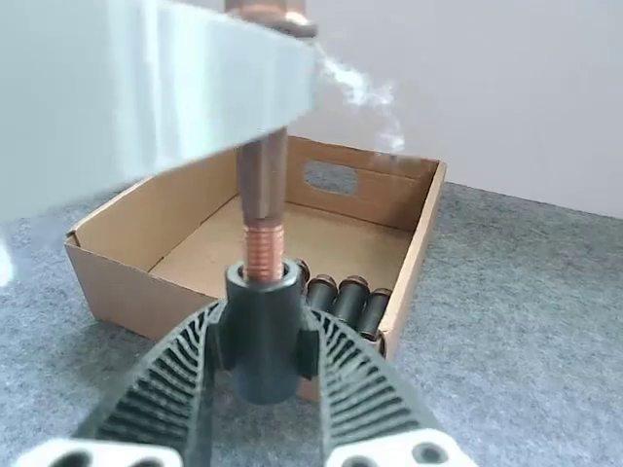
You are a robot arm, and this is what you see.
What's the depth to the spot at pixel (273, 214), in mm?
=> Estimated at 99 millimetres.
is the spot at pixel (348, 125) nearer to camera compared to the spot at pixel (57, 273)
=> no
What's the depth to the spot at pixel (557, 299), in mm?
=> Maybe 296 millimetres.
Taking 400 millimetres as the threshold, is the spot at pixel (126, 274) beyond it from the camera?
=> no
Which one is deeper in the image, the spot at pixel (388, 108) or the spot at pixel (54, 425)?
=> The farther one is the spot at pixel (388, 108).
